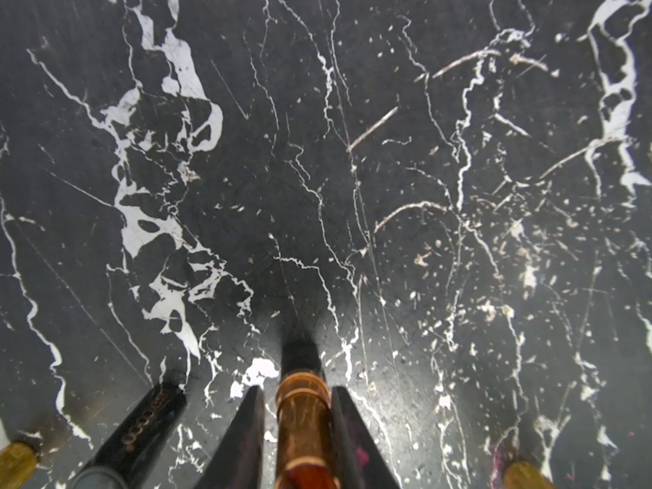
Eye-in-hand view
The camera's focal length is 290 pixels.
The estimated depth of the spot at [519, 415] from the camera is 14.5 cm.
From the viewpoint of this photo, the spot at [568, 66] is 13.5 cm away.
The segment joining the spot at [100, 146] and the spot at [85, 241] has a length of 4.0 cm.
distance from the spot at [12, 433] to the spot at [400, 19] is roughly 25.2 cm
Relative to the camera, the spot at [7, 85] sits at a depth of 11.2 cm.
